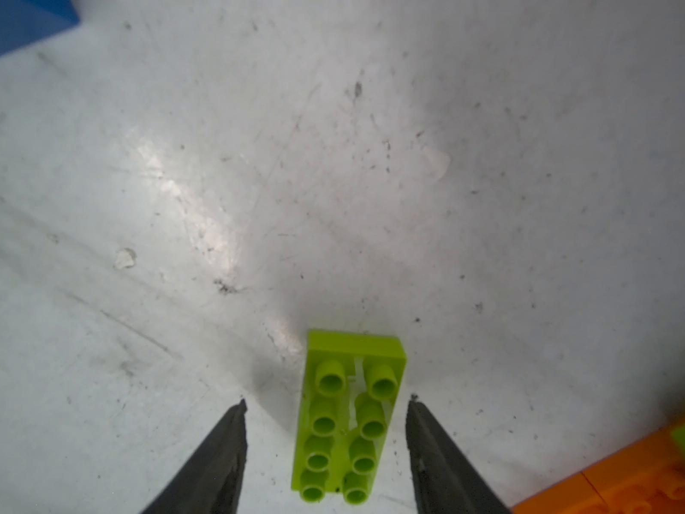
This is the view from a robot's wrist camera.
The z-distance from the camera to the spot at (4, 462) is 10 centimeters.
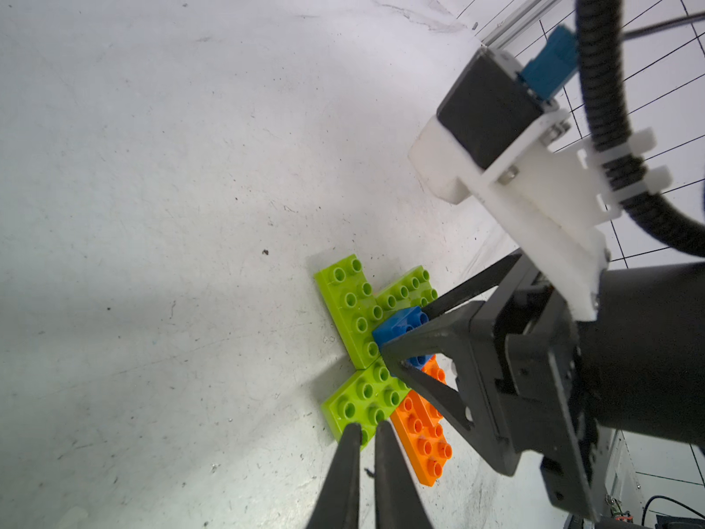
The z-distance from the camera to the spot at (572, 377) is 10 centimeters.
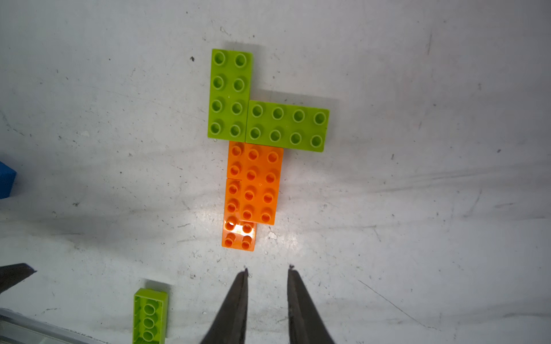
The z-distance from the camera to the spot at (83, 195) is 20 centimeters.
